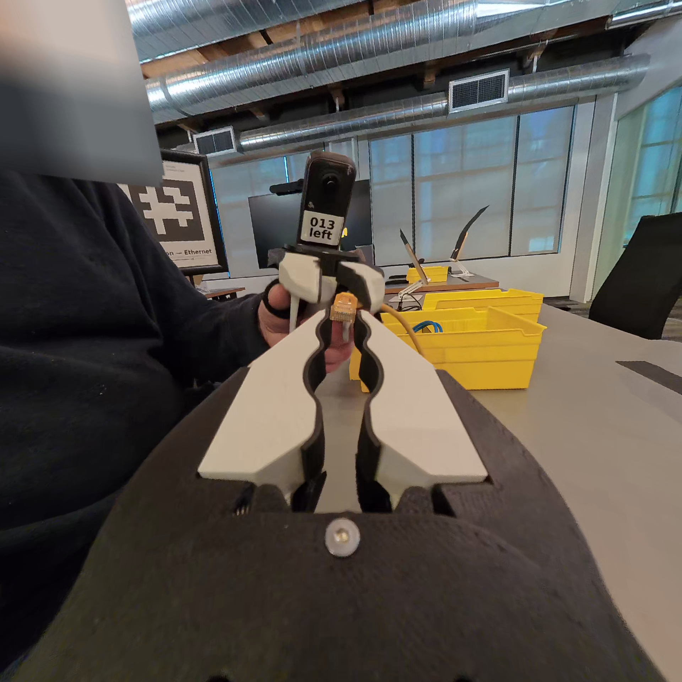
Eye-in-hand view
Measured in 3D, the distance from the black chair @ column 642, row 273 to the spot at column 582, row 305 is 405.4 cm.
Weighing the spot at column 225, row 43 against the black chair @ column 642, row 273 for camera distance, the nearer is the black chair @ column 642, row 273.
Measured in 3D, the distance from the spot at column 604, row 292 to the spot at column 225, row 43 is 423.7 cm.
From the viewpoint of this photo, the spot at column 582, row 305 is 424.2 cm away.
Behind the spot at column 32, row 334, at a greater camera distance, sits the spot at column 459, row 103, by 338.1 cm.
